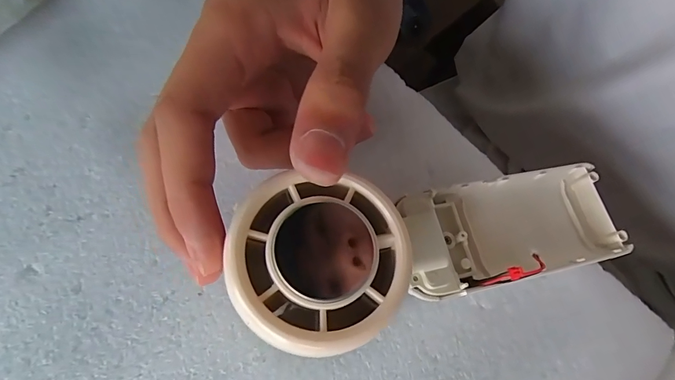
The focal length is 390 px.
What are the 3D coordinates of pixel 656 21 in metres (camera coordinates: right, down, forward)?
(0.156, -0.083, 0.191)

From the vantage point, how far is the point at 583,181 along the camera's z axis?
0.179 m

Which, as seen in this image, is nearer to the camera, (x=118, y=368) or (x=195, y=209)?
(x=195, y=209)

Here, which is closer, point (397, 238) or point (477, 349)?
point (397, 238)

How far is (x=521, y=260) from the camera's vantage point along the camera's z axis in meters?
0.163

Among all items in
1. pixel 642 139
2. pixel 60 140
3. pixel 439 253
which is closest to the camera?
pixel 439 253

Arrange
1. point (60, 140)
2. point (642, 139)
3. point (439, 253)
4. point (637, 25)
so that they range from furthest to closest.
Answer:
1. point (642, 139)
2. point (637, 25)
3. point (60, 140)
4. point (439, 253)

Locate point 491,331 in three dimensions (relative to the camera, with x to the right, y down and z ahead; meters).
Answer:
(0.063, 0.058, 0.160)

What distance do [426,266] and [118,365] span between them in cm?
12.0

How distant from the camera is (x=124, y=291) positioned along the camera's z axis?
0.507ft

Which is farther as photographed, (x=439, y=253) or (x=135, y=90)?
(x=135, y=90)

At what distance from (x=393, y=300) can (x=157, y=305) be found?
0.319ft

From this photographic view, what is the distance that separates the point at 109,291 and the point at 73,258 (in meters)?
0.021

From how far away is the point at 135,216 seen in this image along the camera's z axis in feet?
0.545

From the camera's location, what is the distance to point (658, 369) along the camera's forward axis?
0.523 ft

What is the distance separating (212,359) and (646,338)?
0.588ft

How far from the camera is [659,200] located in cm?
24.0

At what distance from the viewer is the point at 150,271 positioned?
0.516ft

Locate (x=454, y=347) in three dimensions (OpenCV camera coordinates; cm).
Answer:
(4.7, 6.3, 15.6)

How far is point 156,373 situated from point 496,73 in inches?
12.09

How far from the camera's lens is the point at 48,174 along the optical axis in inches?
6.79

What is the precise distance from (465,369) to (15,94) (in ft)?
0.781

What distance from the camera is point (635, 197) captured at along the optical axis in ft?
0.830
